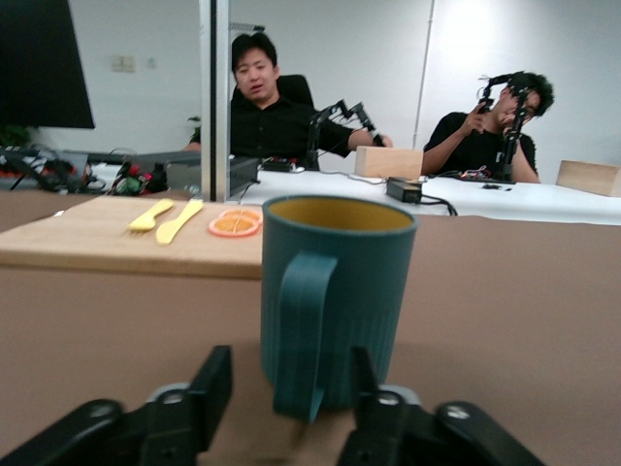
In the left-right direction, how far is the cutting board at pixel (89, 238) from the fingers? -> Left: 21.2 centimeters.
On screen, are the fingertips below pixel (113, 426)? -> No.
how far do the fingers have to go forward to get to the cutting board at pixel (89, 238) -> 21.1 centimeters.
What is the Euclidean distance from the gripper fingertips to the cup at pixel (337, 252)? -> 5.9 centimeters.
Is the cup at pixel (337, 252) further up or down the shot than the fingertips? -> Up.
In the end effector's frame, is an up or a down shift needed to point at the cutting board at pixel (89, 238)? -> Up.
